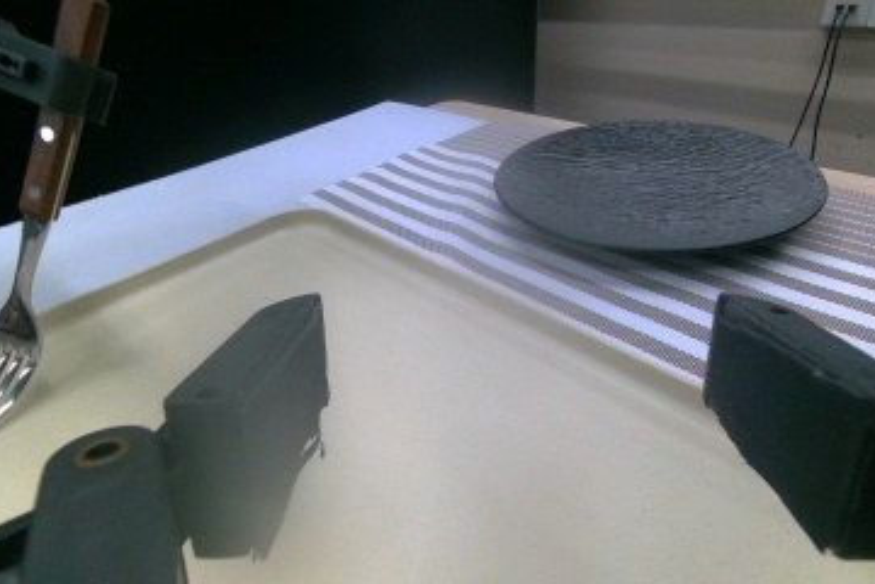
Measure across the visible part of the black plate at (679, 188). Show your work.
Real span: about 19.8 cm
Edge pixels: (497, 187), (825, 187)
Span in pixels = 825 - 497 = 328 px
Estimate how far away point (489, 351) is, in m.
0.250
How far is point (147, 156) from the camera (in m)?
0.728
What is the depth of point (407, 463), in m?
0.203
